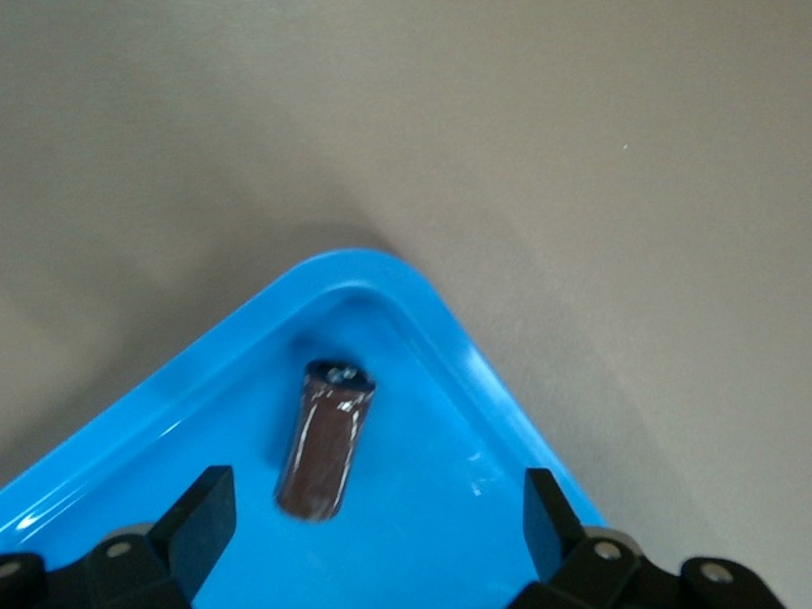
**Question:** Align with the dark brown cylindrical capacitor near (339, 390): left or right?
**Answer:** The dark brown cylindrical capacitor near (339, 390)? left.

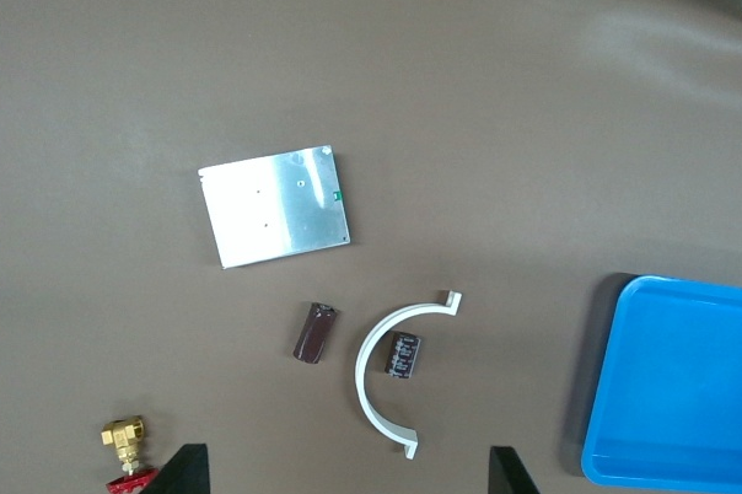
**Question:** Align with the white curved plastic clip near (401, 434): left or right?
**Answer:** The white curved plastic clip near (401, 434)? right.

